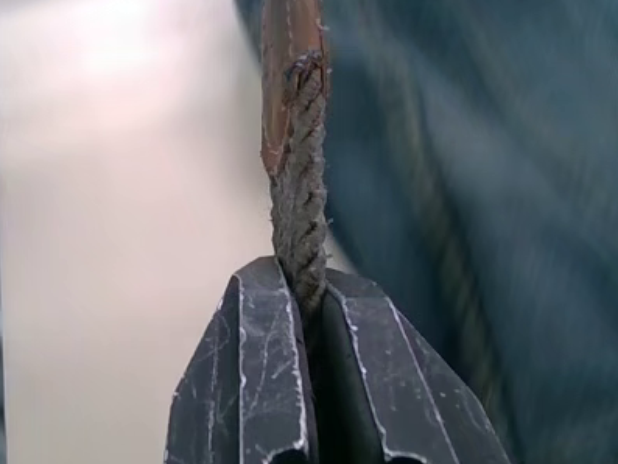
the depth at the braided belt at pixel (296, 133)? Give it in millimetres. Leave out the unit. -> 81
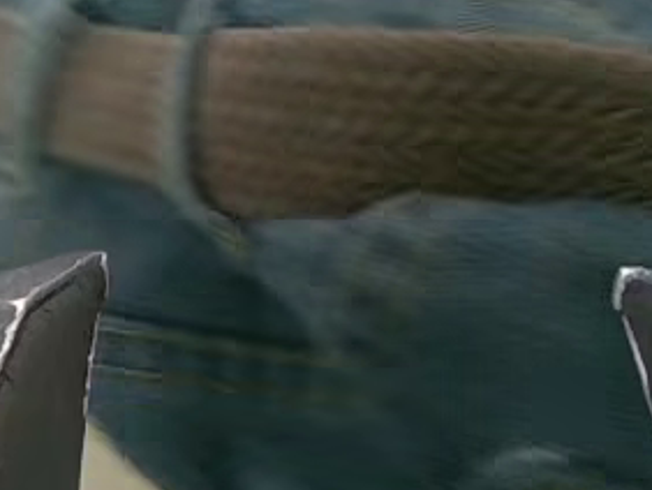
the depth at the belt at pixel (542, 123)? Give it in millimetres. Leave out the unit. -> 121
